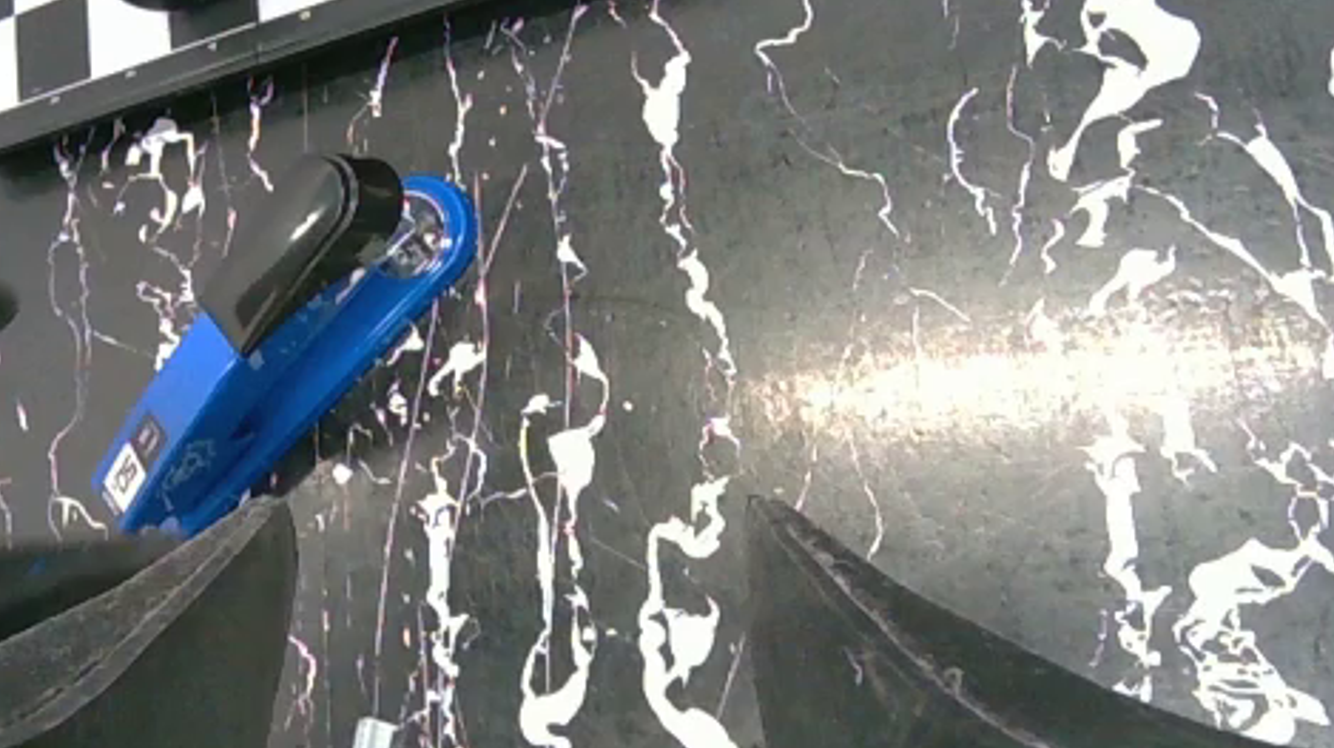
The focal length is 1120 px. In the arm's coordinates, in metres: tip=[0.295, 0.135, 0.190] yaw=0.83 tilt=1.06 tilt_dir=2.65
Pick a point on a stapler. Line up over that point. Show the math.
Stapler: pixel (348, 248)
Going straight down, the gripper lands at: (772, 535)
Error right in the image: about -0.105 m
Error up in the image: about 0.079 m
Image right, in the arm's axes = (cos(yaw), sin(yaw)) = (cos(0.83), sin(0.83)) = (0.675, 0.738)
Image up, in the arm's axes = (-sin(yaw), cos(yaw)) = (-0.738, 0.675)
Move = error right * image right + error up * image up = -0.105 * (0.675, 0.738) + 0.079 * (-0.738, 0.675) = (-0.129, -0.024) m
Target = tip + move = (0.295, 0.135) + (-0.129, -0.024) = (0.166, 0.111) m
Distance to move = sqrt((-0.129)^2 + (-0.024)^2) = 0.131 m
Already lined up (within 0.02 m)? 0.131 >= 0.02, so no
